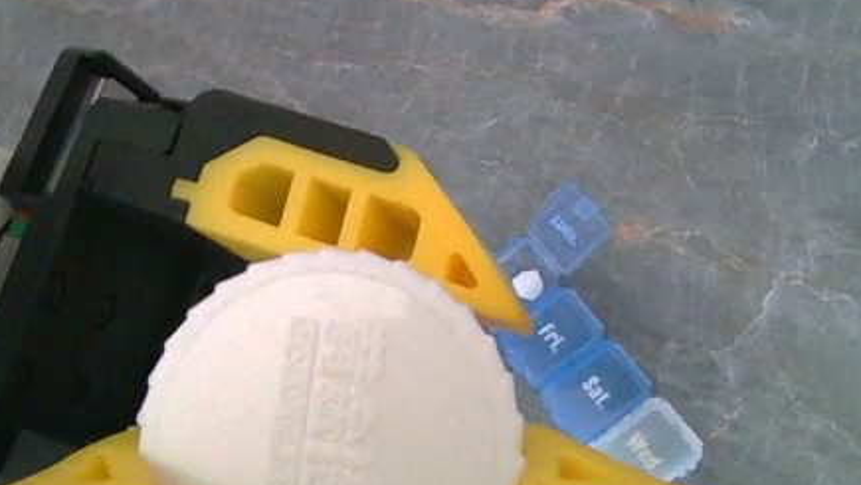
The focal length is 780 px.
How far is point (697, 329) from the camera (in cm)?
32.6
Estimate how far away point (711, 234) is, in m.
0.330
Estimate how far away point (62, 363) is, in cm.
14.1
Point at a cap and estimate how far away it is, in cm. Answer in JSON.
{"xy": [331, 452], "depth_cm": 7.8}
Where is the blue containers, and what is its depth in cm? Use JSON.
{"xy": [590, 357], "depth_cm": 32.1}
